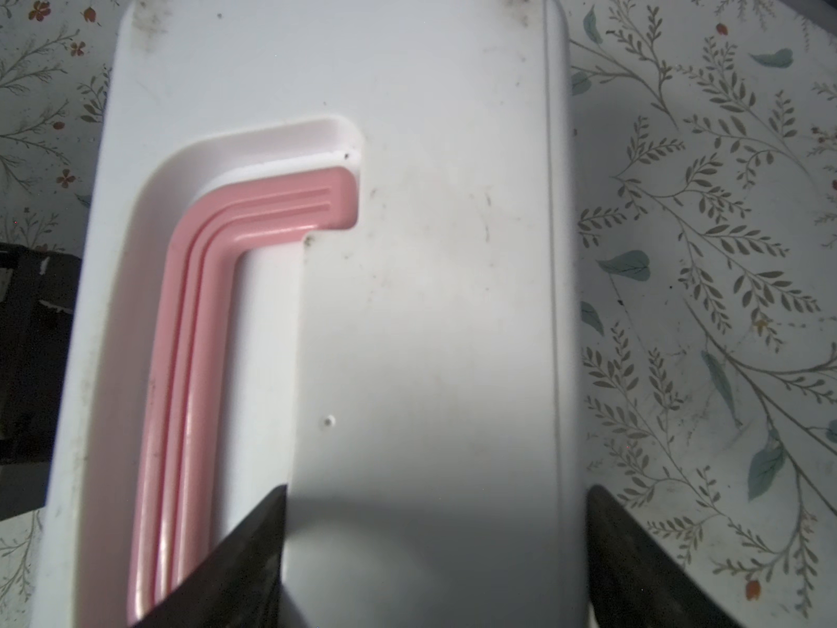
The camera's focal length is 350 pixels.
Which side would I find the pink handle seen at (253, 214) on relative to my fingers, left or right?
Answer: Left.
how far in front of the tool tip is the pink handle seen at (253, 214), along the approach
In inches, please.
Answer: ~1.5 inches.
